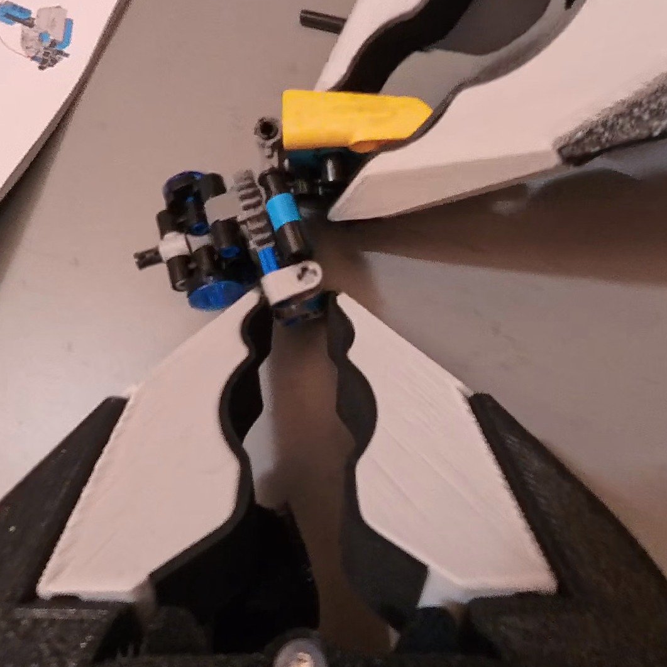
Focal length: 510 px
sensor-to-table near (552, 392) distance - 15.2 cm
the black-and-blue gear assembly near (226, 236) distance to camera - 12.6 cm
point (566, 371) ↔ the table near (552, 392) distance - 0.8 cm
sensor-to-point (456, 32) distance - 14.3 cm
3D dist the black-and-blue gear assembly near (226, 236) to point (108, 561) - 8.2 cm
